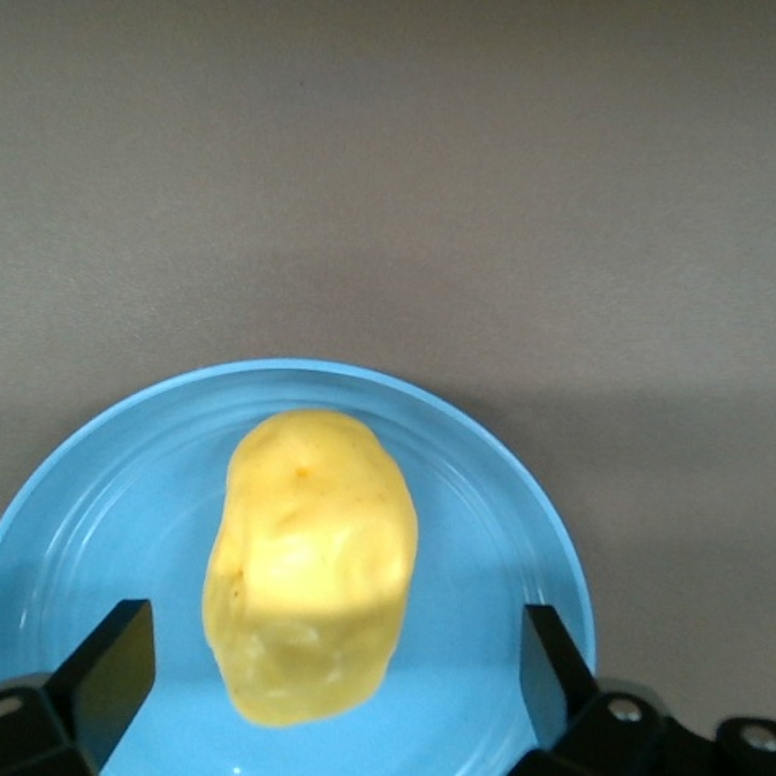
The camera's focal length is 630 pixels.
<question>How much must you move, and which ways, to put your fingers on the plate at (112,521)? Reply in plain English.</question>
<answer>Travel 0.079 m left, 0.011 m up and 0.045 m forward.</answer>
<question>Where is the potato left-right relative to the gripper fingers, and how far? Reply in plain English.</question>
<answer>Maybe 0.008 m left.</answer>
